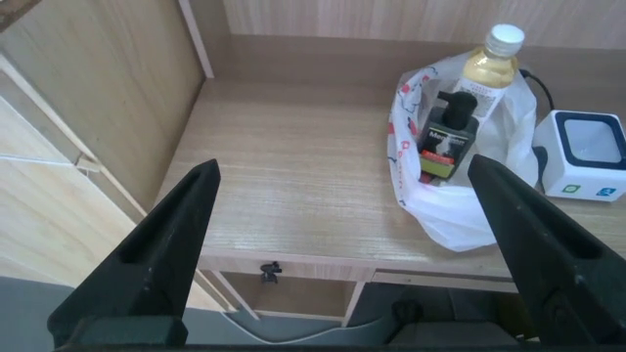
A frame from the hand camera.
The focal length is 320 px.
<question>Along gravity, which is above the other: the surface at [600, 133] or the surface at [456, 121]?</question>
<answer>the surface at [456, 121]</answer>
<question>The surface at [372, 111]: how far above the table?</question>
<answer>~0.0 cm</answer>
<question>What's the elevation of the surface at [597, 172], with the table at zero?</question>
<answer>~5.5 cm</answer>
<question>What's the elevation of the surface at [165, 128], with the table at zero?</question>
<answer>~2.0 cm</answer>
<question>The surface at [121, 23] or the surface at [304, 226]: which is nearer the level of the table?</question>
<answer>the surface at [304, 226]</answer>
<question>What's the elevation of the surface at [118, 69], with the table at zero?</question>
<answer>~14.4 cm</answer>
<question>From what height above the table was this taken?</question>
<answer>~39.9 cm</answer>
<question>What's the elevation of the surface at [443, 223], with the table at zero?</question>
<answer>~4.9 cm</answer>
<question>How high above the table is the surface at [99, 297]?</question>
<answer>~32.3 cm</answer>
